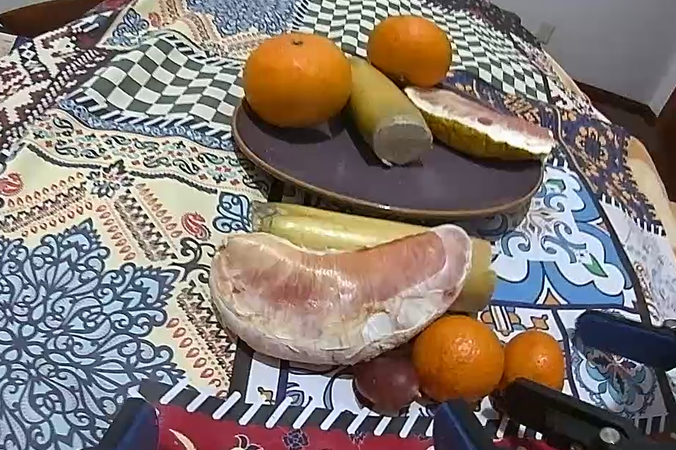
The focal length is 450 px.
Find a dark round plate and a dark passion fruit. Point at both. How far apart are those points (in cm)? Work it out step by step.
Dark round plate: pixel (370, 177), depth ≈ 23.9 cm
Dark passion fruit: pixel (388, 383), depth ≈ 16.0 cm
Offset across the image ≈ 9.7 cm
Depth offset = 23.9 − 16.0 = 7.9 cm
Total distance = √(offset across the image² + depth offset²) = √(9.7² + 7.9²) = 12.5 cm
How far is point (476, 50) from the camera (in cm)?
38.4
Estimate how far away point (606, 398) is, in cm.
17.1
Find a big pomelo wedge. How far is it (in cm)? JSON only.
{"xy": [341, 296], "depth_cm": 16.4}
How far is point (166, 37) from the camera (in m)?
0.300
